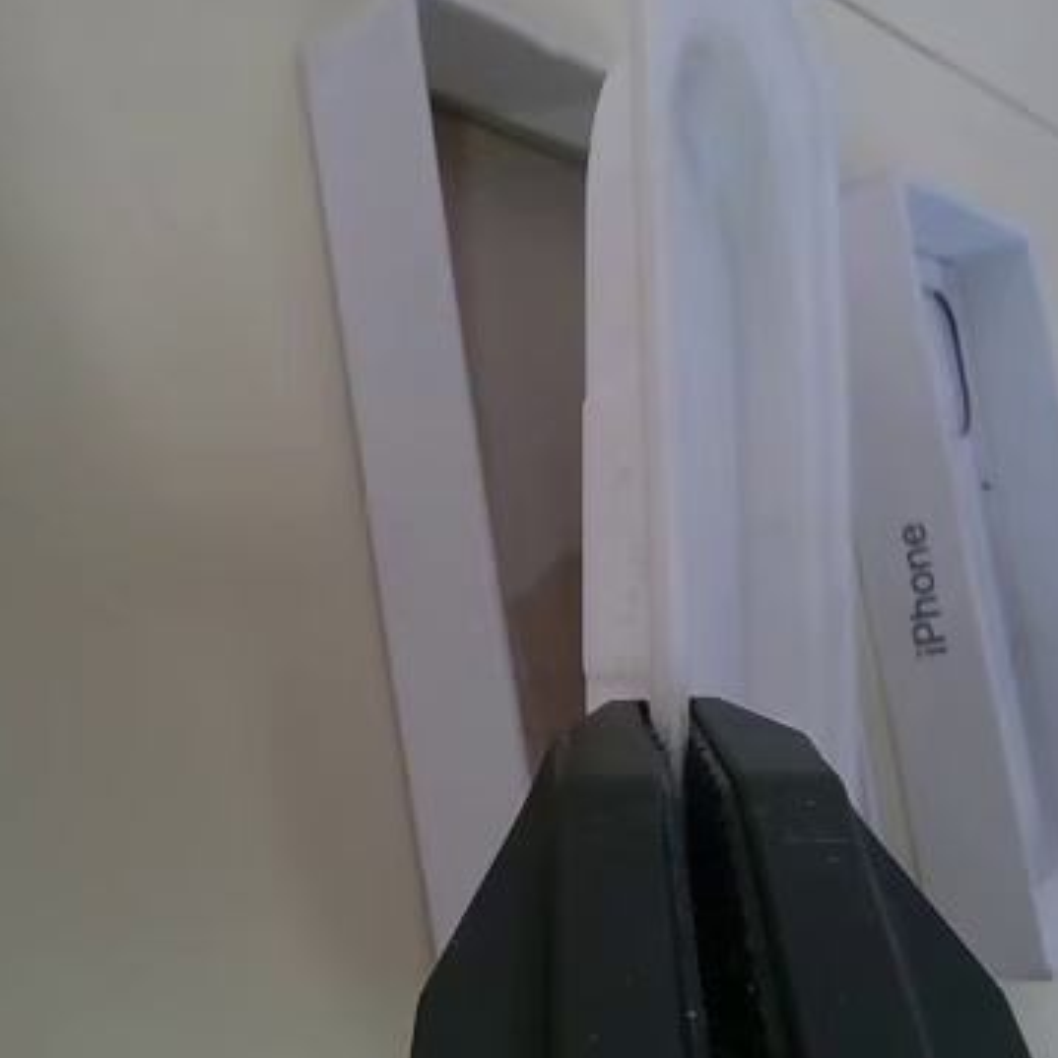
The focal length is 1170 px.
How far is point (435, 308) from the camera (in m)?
0.155
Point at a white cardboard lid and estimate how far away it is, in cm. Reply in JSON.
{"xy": [914, 598], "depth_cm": 27.6}
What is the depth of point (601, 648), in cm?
9.5
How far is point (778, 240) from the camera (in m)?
0.151
